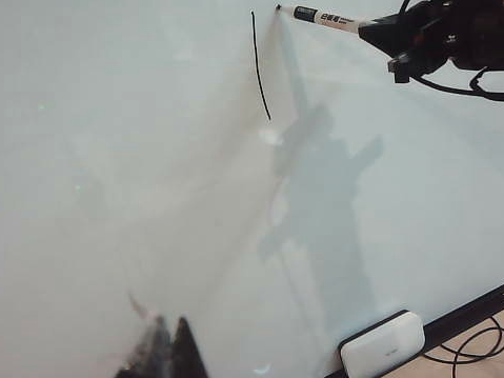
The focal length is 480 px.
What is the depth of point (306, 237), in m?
0.639
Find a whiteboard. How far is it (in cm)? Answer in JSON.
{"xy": [28, 100], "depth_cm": 50.4}
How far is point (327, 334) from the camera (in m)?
0.683
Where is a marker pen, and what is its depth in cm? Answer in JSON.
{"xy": [322, 18], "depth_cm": 54.0}
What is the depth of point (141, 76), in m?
0.533
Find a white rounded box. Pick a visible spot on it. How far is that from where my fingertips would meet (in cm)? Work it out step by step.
Where the fingertips would meet: at (168, 334), depth ≈ 9.5 cm
White rounded box: at (382, 345), depth ≈ 68.0 cm
Ahead = object depth - fingertip depth = 68.0 - 9.5 = 58.5 cm
Right of the fingertips ≈ 24.6 cm
Down from the fingertips ≈ 24.9 cm
Distance = sqrt(ahead^2 + right^2 + down^2) = sqrt(58.5^2 + 24.6^2 + 24.9^2) = 68.2 cm
